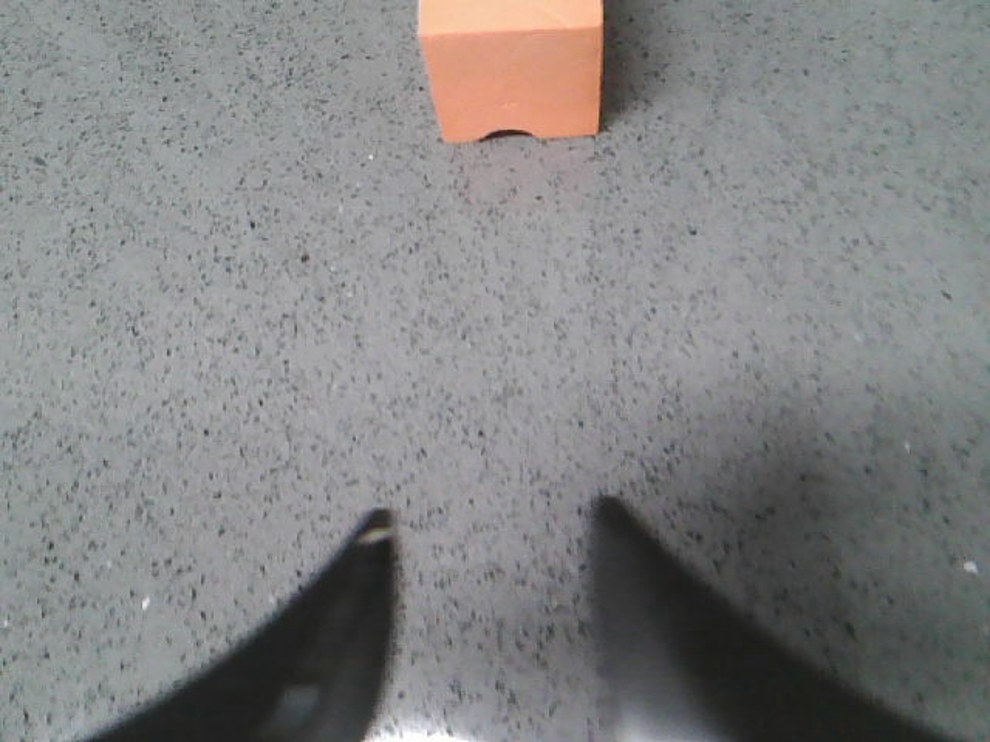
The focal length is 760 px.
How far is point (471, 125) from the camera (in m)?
0.296
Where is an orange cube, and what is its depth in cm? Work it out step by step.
Position in the image: (514, 65)
Opposite edges: (427, 71), (600, 71)
Apparent size = 600 - 427 = 173 px
True size ~ 6.1 cm
Distance from the camera = focal length * true size / apparent size = 760 * 6.1 / 173 = 26.8 cm
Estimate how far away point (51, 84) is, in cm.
33.6
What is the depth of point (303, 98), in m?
0.323
